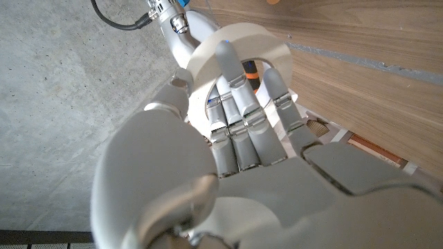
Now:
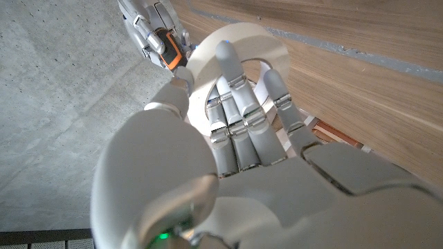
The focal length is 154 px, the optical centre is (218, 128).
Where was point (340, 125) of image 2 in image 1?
[378, 140]
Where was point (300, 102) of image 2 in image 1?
[331, 115]
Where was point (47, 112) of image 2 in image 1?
[90, 125]
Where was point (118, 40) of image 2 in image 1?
[150, 59]
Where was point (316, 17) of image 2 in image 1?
[353, 36]
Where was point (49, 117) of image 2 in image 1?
[91, 130]
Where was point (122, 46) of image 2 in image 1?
[153, 64]
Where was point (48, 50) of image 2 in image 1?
[95, 72]
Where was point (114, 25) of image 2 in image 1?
[148, 47]
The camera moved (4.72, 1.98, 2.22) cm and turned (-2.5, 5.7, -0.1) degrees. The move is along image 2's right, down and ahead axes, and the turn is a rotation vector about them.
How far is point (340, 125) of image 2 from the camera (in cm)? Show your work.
Same point in image 1: (378, 140)
Lens distortion: small
Without the rotation = (378, 140) rotated by (2.5, -5.7, 0.1) degrees = (349, 133)
Disparity in x = 349 − 340 = 9 px, too small to triangulate
Depth by eye ≈ 48.3 cm
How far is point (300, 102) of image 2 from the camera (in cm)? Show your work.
Same point in image 1: (331, 115)
Lens distortion: small
Without the rotation = (331, 115) rotated by (2.5, -5.7, 0.1) degrees = (309, 109)
Disparity in x = 309 − 300 = 9 px, too small to triangulate
Depth by eye ≈ 55.9 cm
